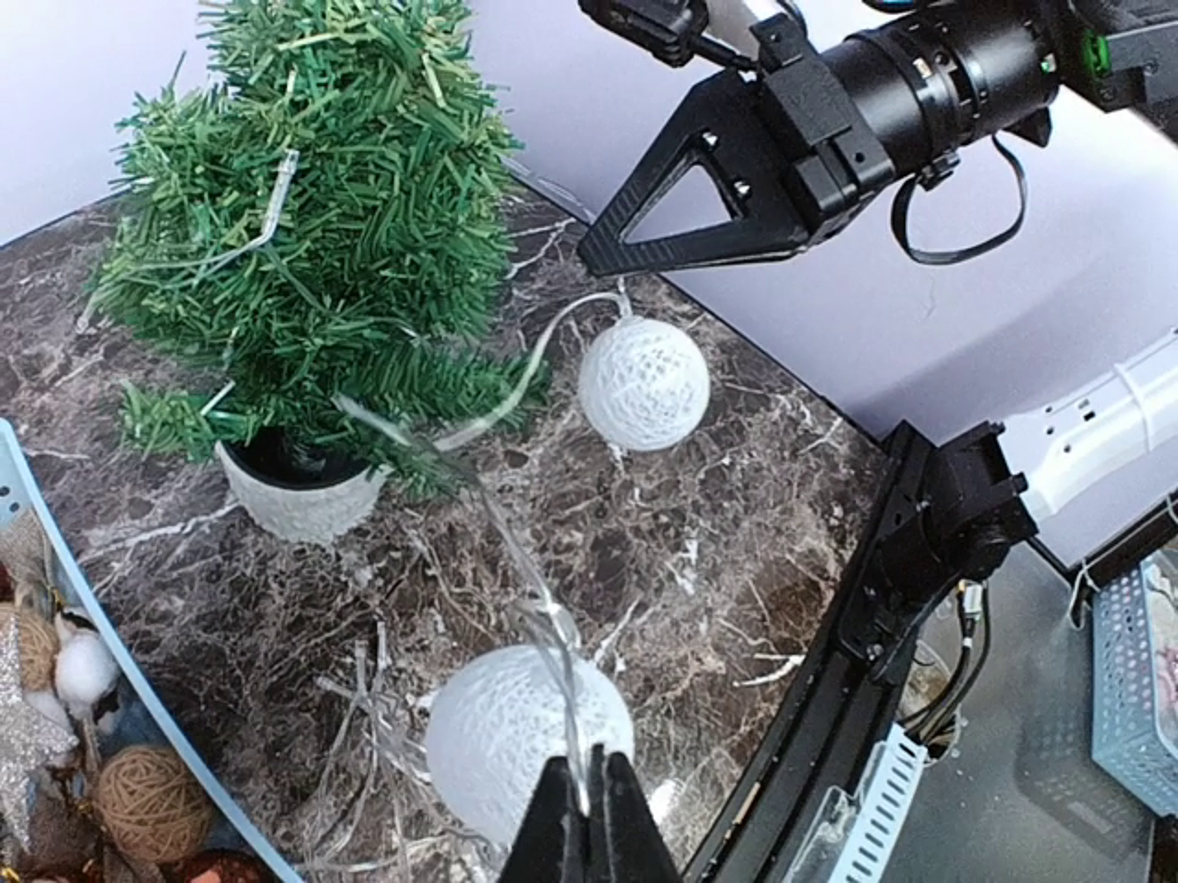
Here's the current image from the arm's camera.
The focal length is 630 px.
If you cut the photo in half but wanted to keep the part of the round white pot at column 297, row 514, which half would you keep, left or right?

left

Where would you grab the round white pot at column 297, row 514, its right or left side, to pull it out toward the nearest side edge of the image?

left

